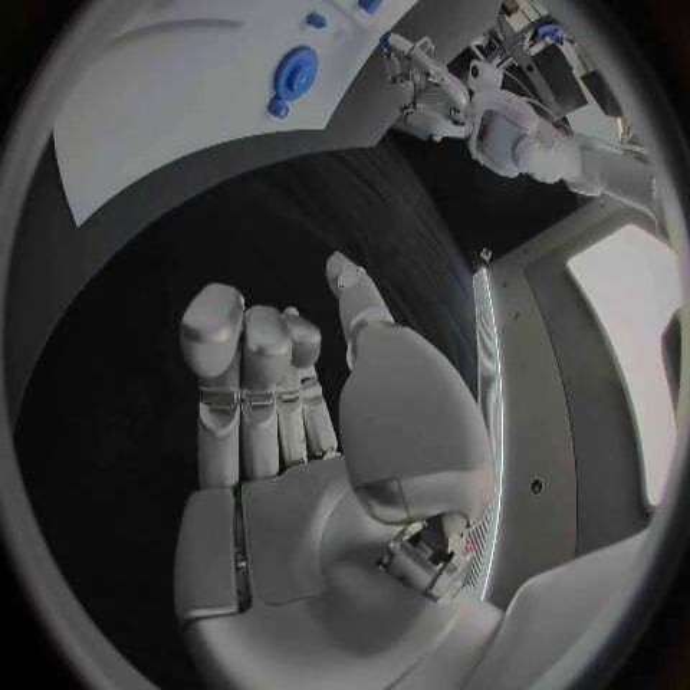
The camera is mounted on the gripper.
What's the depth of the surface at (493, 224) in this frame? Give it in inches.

74.1 inches.

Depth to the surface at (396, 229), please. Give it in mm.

1256 millimetres.

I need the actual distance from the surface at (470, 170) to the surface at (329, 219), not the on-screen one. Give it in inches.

84.6 inches.

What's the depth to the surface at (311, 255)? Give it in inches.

29.9 inches.

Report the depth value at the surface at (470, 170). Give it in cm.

164.5 centimetres.

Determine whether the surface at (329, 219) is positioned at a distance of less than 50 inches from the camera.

Yes.

